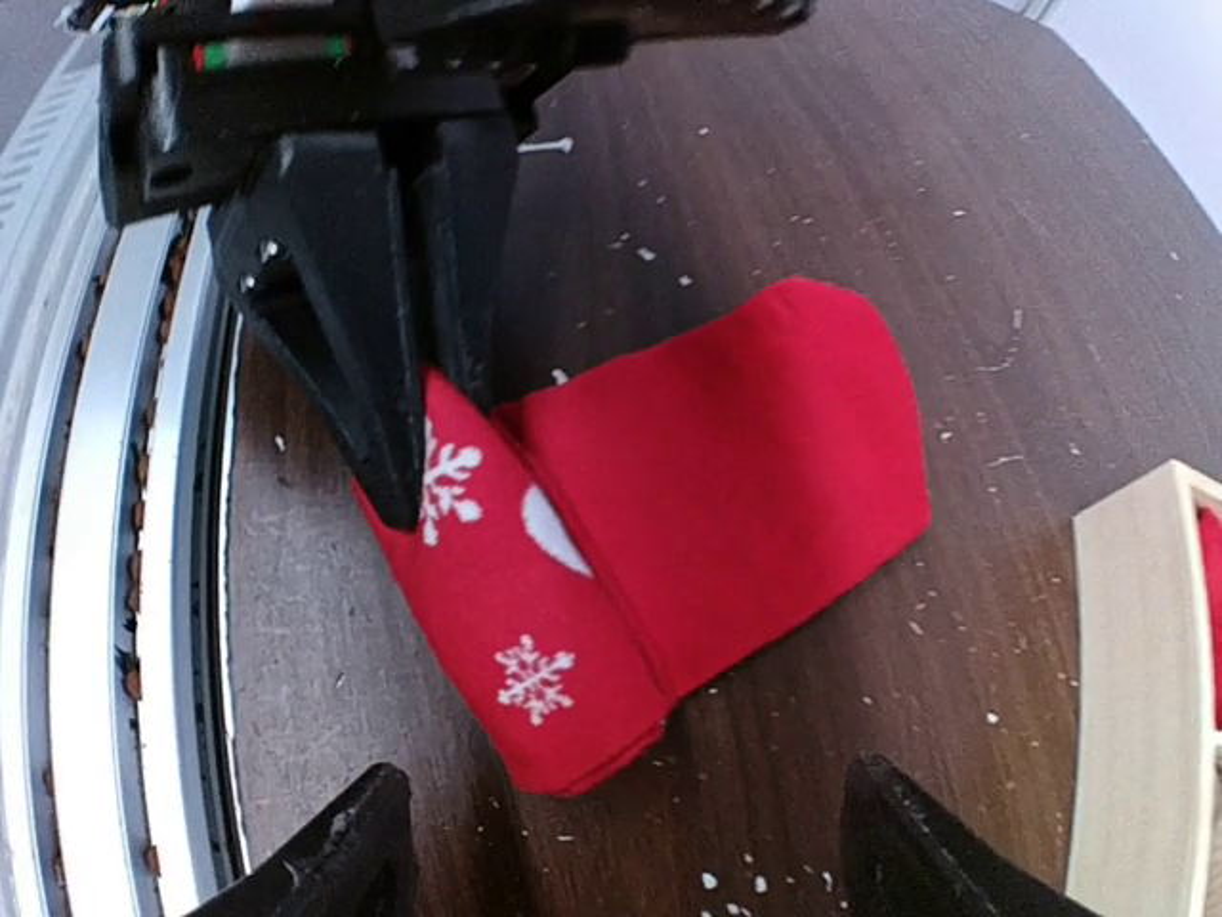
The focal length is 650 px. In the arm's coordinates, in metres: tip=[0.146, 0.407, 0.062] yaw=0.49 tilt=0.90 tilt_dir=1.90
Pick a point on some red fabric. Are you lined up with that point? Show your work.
Red fabric: pixel (732, 472)
Spot straight below the gripper: (587, 792)
Gap right in the image ≈ 0.037 m
Gap up in the image ≈ 0.080 m
Image right, in the arm's axes = (cos(yaw), sin(yaw)) = (cos(0.49), sin(0.49)) = (0.882, 0.471)
Image up, in the arm's axes = (-sin(yaw), cos(yaw)) = (-0.471, 0.882)
Move = gap right × image right + gap up × image up = 0.037 × (0.882, 0.471) + 0.080 × (-0.471, 0.882) = (-0.005, 0.088) m
Goal = tip + move = (0.146, 0.407) + (-0.005, 0.088) = (0.141, 0.495) m
Length of the move = √((-0.005)² + 0.088²) = 0.088 m
Lined up (within 0.02 m)? 0.088 ≥ 0.02, so no
